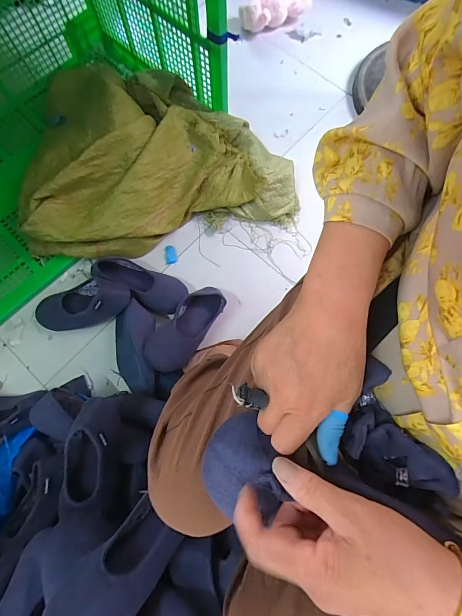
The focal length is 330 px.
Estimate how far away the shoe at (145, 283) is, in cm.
82.9
